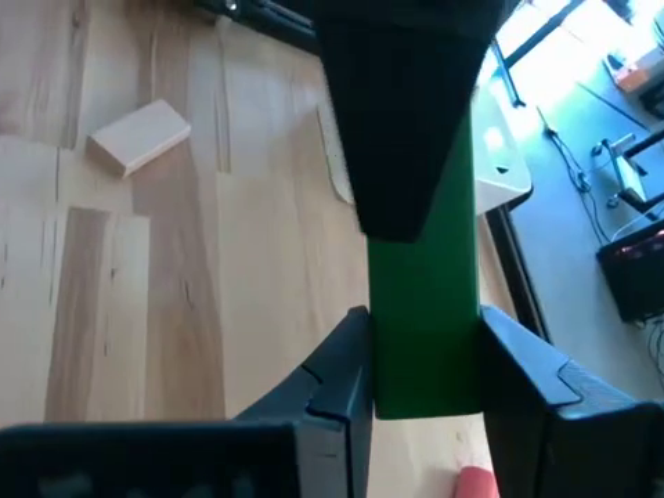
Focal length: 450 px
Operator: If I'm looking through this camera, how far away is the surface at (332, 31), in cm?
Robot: The camera is 7.0 centimeters from the surface at (332, 31).
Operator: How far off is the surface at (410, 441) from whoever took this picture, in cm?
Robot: About 33.6 centimeters from the camera.
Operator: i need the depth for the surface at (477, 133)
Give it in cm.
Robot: Looks like 49.4 centimeters.
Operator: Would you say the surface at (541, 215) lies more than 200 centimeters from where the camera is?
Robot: yes
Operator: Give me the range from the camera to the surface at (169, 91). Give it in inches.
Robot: It's 14.1 inches away.
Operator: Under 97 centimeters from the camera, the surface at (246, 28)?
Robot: yes
